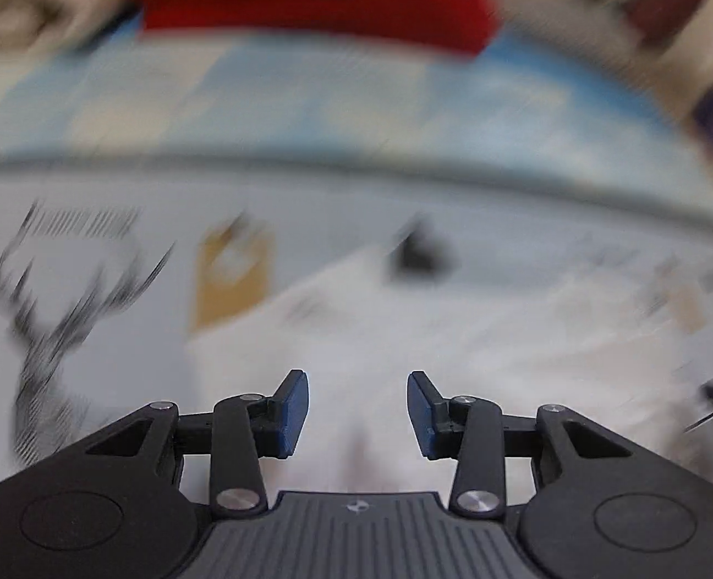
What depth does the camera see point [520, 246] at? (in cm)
40.0 cm
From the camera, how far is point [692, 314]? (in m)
0.437 m
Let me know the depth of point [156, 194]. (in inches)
12.6 in
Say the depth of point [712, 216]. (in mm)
628 mm
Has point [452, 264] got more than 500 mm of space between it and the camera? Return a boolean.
false
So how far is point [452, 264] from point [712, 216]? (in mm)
745 mm
